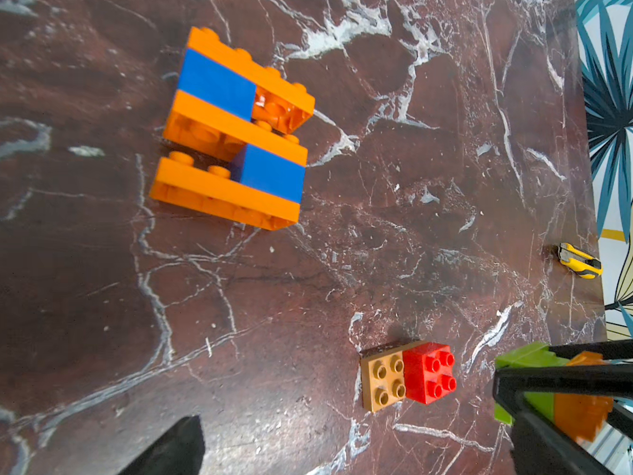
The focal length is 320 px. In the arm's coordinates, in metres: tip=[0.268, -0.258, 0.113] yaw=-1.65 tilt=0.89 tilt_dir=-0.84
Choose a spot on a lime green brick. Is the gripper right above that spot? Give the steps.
Lime green brick: at (533, 357)
Where the gripper would land: (236, 369)
Offset right in the picture ≈ 0.137 m
Offset up in the picture ≈ 0.002 m
Picture right, in the arm's axes = (cos(yaw), sin(yaw)) = (cos(-1.65), sin(-1.65)) = (-0.079, -0.997)
Picture up, in the arm's axes = (-sin(yaw), cos(yaw)) = (0.997, -0.079)
Move = offset right × picture right + offset up × picture up = 0.137 × (-0.079, -0.997) + 0.002 × (0.997, -0.079) = (-0.009, -0.137) m
New position = tip + move = (0.268, -0.258) + (-0.009, -0.137) = (0.259, -0.395) m
Length of the move = √((-0.009)² + (-0.137)²) = 0.137 m
Lined up (within 0.02 m)? 0.137 ≥ 0.02, so no
